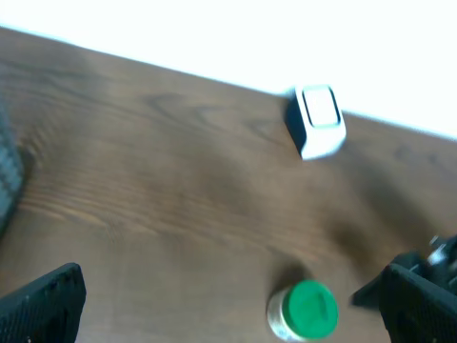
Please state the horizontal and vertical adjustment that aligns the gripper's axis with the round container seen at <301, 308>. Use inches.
right: 3.4, then down: 9.5

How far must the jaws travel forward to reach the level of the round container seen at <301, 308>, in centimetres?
19.2

